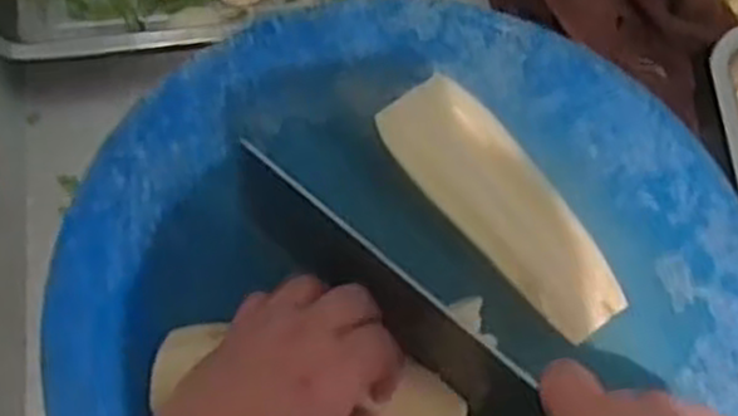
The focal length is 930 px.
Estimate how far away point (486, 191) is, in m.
0.517
